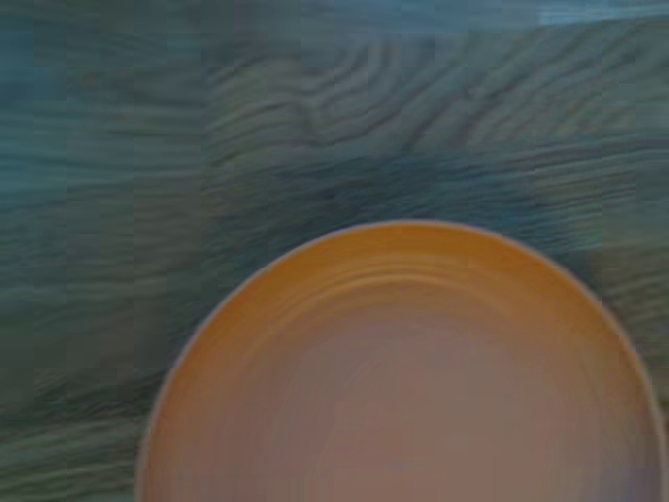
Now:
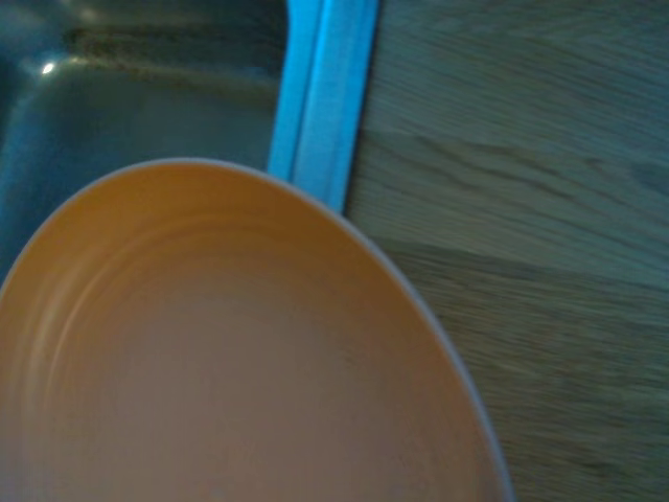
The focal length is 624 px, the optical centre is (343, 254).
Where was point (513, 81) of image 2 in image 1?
out of view
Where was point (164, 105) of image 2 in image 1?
out of view
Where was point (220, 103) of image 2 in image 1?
out of view
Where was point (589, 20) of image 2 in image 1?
out of view
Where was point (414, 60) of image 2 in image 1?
out of view
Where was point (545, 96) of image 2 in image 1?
out of view
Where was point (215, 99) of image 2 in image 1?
out of view
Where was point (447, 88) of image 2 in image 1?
out of view
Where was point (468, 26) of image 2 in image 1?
out of view
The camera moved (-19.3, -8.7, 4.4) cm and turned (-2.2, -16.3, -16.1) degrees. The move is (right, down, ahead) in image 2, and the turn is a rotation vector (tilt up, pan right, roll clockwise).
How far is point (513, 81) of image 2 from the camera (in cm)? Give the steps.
Match in image 1: out of view, so can't triangulate
Depth ≈ 27.8 cm
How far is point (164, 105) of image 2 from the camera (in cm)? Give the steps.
Match in image 1: out of view, so can't triangulate
Depth ≈ 45.8 cm
